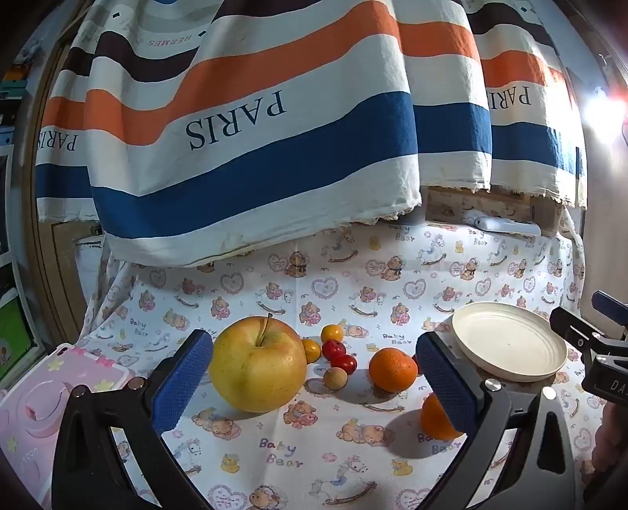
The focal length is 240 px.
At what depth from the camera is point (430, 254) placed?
0.312 m

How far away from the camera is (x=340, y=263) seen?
0.321 meters

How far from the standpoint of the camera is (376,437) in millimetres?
159

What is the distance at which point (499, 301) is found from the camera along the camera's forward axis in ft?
1.094

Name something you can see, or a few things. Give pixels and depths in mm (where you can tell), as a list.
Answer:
- beige ball (334, 377): 216 mm
- pink box (47, 392)
- tangerine (393, 369): 198 mm
- striped cloth (251, 130): 239 mm
- big yellow apple (257, 365): 166 mm

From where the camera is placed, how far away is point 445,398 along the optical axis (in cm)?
7.1

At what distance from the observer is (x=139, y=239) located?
0.227m

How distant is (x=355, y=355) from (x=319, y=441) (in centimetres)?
13.0

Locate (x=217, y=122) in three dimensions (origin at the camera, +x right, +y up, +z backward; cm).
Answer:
(-11.3, 16.6, -23.6)

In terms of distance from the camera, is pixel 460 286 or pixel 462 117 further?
pixel 460 286

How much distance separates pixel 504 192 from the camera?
0.435m

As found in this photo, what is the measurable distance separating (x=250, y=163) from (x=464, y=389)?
0.872 feet

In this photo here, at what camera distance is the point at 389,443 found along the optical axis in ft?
0.497

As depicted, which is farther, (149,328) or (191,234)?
(149,328)

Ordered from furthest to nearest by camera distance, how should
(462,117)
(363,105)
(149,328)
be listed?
(149,328) > (462,117) > (363,105)

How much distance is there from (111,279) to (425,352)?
1.524 ft

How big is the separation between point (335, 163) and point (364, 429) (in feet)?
0.830

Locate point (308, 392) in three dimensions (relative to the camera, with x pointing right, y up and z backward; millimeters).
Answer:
(-5, -132, -218)
